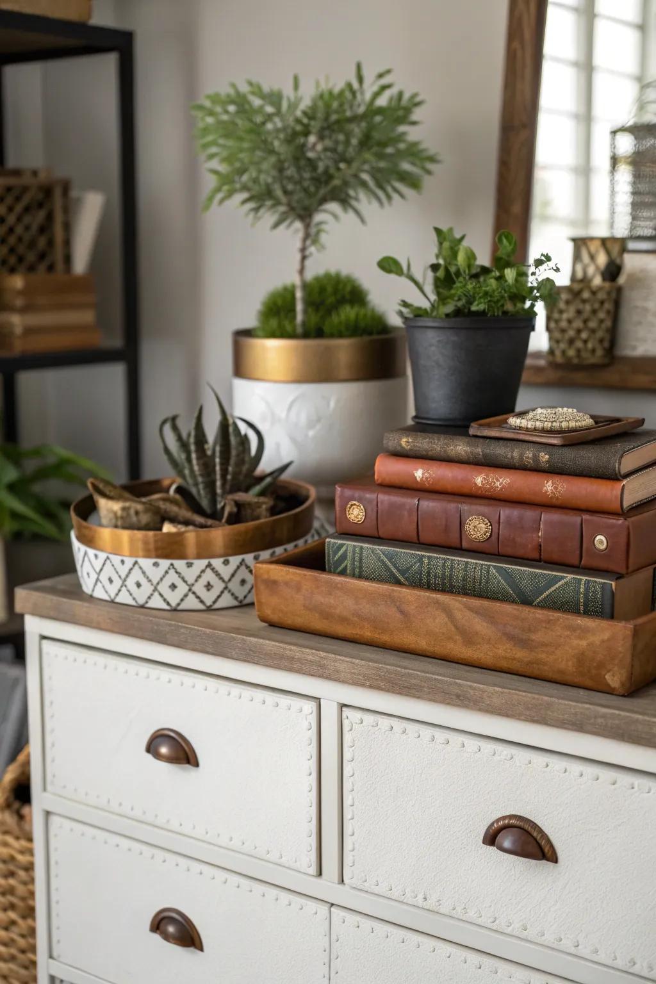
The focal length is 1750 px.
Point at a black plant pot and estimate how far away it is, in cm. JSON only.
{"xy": [466, 366], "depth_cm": 174.4}
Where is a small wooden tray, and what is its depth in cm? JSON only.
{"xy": [554, 435], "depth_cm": 161.0}
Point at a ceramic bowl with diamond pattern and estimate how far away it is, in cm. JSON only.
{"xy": [173, 578], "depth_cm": 177.9}
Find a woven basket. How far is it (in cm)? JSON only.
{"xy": [583, 324], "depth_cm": 195.9}
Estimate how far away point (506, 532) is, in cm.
161.5
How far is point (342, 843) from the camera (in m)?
1.690
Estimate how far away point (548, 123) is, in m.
1.986
